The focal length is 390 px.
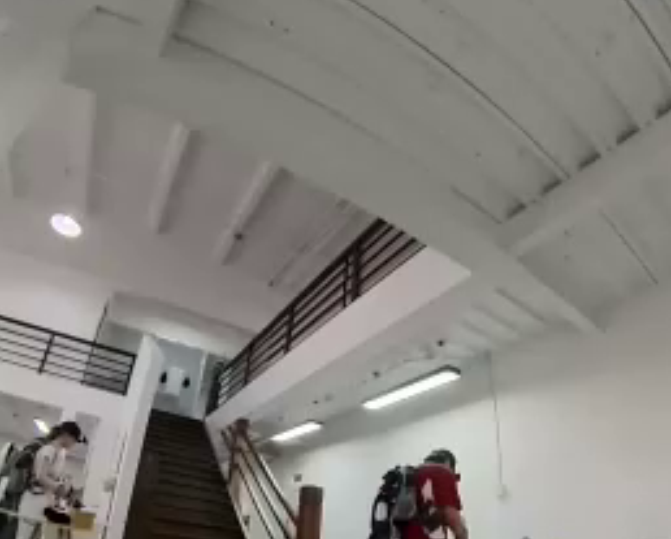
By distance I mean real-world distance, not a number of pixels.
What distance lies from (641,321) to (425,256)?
65.33 inches

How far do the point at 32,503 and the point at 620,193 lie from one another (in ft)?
13.96

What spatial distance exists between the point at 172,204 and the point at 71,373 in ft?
12.37

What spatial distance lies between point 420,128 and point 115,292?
23.913ft

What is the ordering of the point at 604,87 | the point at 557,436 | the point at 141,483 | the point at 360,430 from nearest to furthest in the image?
the point at 604,87, the point at 141,483, the point at 557,436, the point at 360,430

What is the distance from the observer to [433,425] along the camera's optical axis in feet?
12.34

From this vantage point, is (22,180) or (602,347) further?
(22,180)

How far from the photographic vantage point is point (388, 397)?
3.62 meters

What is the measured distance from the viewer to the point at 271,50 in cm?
168.0

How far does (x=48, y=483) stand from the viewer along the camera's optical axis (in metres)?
2.19

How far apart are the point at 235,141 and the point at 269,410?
3.74 metres

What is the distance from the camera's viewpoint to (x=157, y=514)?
322.3cm

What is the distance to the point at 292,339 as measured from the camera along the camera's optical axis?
15.589 ft

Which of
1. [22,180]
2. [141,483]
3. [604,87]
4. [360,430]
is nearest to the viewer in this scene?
[604,87]

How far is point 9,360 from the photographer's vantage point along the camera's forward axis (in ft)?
16.90

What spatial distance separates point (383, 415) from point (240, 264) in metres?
5.33

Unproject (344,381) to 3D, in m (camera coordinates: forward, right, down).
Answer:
(4.247, 0.116, 1.231)

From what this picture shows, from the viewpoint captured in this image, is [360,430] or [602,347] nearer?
[602,347]

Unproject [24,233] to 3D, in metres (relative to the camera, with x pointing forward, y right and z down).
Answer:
(6.459, -5.927, -1.052)

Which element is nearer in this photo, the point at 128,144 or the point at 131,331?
the point at 128,144

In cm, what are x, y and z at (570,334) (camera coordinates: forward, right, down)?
(299.0, 192.2, 43.9)

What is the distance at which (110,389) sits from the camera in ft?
19.65

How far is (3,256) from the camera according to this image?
6072 millimetres
